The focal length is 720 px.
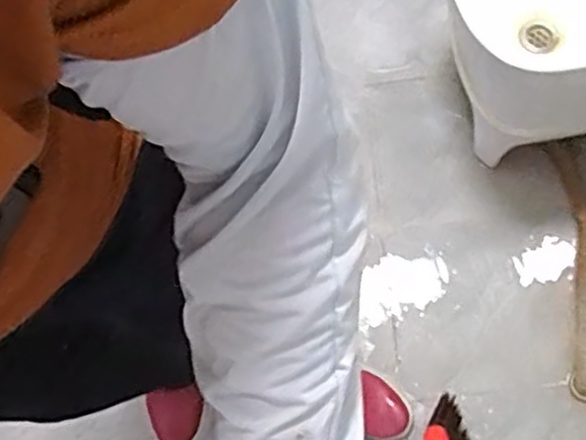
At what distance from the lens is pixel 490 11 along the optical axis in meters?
1.219

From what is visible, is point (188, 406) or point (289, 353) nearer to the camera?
point (289, 353)

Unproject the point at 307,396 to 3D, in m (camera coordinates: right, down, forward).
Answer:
(0.008, 0.083, 0.344)

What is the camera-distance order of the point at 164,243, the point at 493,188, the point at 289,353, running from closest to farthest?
1. the point at 289,353
2. the point at 164,243
3. the point at 493,188

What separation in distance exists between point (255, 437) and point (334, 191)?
123mm

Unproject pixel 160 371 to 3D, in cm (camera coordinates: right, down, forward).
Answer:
(-17.7, 20.9, 103.9)

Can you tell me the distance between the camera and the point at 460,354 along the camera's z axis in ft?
3.974

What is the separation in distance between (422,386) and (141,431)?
471mm

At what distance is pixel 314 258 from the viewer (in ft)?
1.076

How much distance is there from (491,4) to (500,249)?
435 mm

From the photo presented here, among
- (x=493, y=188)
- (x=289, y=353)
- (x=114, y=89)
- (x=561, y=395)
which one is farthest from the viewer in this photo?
(x=493, y=188)

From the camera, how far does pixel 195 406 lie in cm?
122.6

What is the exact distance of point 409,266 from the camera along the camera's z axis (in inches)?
50.13

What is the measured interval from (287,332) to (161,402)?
3.186 ft

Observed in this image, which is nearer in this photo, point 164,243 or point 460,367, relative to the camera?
point 164,243

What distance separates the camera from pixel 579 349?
1160mm

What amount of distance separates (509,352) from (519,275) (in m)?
0.134

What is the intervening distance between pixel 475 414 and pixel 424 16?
0.798 metres

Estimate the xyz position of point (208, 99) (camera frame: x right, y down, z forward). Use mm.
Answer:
(-28, -42, 257)

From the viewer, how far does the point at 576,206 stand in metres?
1.208

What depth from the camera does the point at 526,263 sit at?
1221 millimetres

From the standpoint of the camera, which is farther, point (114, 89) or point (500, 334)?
point (500, 334)

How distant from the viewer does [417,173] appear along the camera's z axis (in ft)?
4.298
